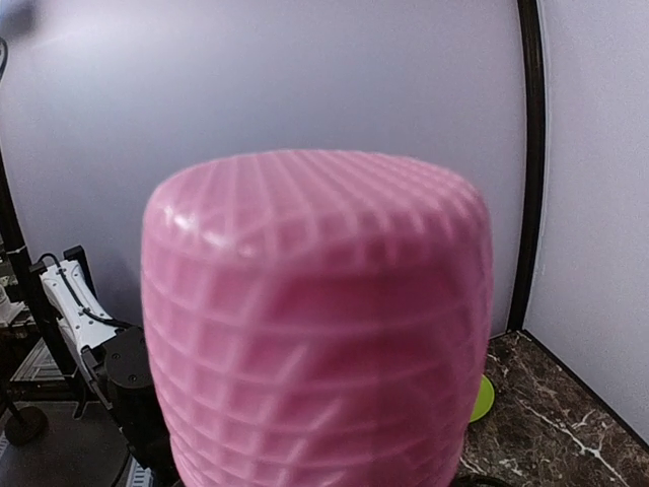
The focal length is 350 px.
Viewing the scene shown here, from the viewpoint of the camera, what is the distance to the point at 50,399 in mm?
583

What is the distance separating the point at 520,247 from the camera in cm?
67.9

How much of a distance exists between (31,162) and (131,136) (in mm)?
200

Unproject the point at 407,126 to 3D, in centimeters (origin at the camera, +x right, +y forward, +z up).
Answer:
(15.5, 54.9, 19.8)

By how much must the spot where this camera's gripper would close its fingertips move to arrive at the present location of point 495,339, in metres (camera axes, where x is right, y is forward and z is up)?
(0.401, 0.592, -0.160)

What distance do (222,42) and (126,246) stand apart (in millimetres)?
366

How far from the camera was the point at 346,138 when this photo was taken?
21.25 inches

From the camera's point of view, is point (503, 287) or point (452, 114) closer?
point (452, 114)

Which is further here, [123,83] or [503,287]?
[503,287]

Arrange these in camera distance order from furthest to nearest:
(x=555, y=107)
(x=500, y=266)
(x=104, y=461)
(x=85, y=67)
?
(x=500, y=266) > (x=555, y=107) > (x=85, y=67) > (x=104, y=461)

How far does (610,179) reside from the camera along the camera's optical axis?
0.430 meters

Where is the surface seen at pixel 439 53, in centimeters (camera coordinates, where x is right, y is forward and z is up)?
(21.4, 51.2, 32.9)

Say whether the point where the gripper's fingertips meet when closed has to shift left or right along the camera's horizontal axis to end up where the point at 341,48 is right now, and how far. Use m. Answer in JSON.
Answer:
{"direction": "right", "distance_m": 0.040}

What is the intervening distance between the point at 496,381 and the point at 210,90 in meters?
0.714

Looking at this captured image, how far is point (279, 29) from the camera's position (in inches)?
18.13

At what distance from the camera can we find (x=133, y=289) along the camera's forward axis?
0.559 meters

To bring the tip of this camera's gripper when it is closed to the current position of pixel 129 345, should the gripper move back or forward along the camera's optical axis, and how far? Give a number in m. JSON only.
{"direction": "forward", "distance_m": 0.143}

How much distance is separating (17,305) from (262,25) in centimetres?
121.6

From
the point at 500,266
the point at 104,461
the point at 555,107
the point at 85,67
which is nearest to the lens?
the point at 104,461

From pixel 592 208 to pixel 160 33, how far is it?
778 millimetres

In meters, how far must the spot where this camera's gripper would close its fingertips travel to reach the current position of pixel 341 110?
0.505

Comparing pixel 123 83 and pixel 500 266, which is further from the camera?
pixel 500 266

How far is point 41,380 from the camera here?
63.5 cm

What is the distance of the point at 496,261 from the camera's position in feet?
2.234

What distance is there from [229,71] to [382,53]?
245mm

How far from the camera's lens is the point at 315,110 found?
51.5 centimetres

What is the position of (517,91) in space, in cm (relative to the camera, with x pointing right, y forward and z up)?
(39.8, 56.0, 30.0)
